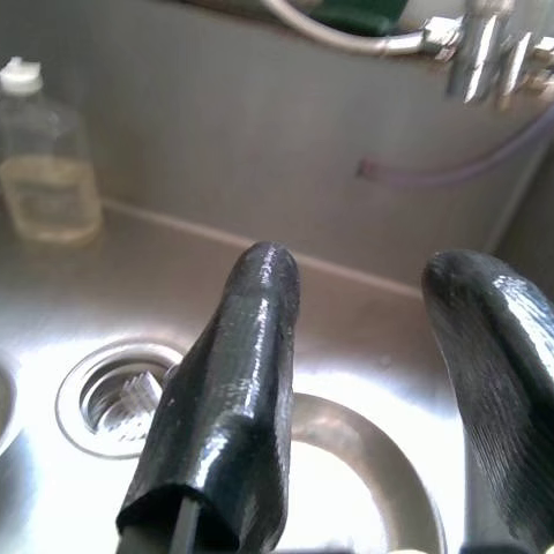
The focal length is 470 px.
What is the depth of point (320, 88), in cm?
38.6
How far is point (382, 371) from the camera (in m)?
0.410
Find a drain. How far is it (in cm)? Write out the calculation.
Position in the image: (109, 397)
Endpoints: (87, 450), (134, 342)
Apparent span = sqrt((134 - 87)^2 + (450 - 342)^2) = 118 px
Real span ≈ 9.3 cm
Depth = focal length * real span / apparent span = 470 * 9.3 / 118 = 37.0 cm
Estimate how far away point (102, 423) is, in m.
0.350
